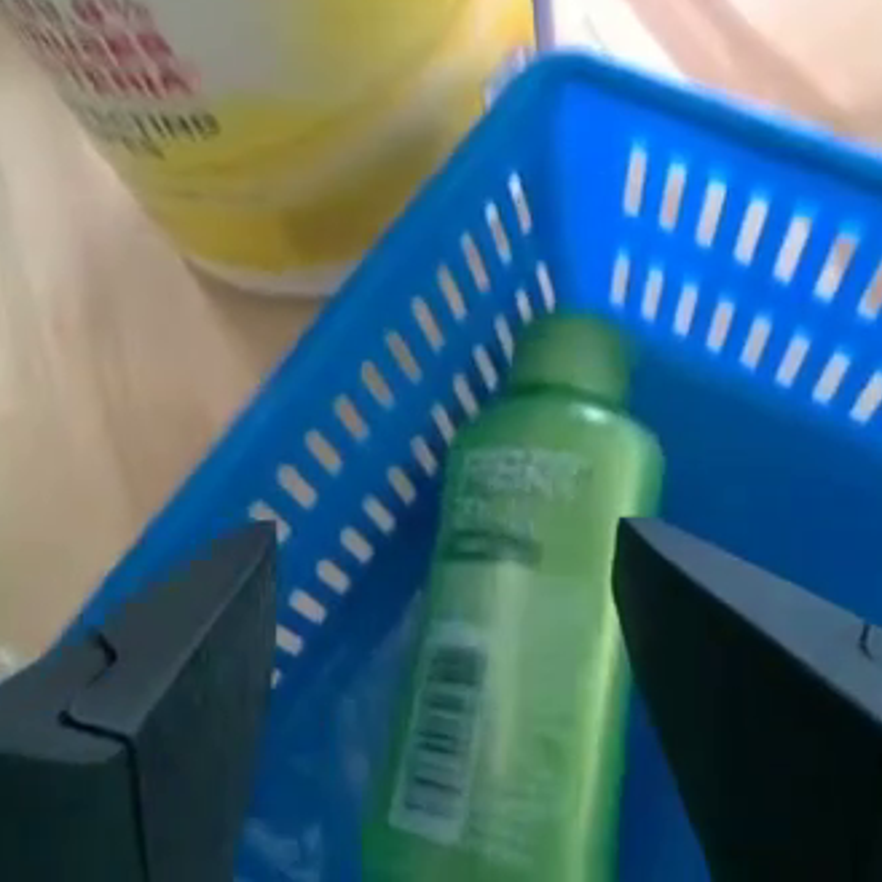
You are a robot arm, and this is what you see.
Operator: how far left-right is the blue basket near column 848, row 376 relative to the hand
Robot: Right 6.4cm
Operator: how far do the fingers have to go forward to get to the blue basket near column 848, row 376
Robot: About 3.4cm
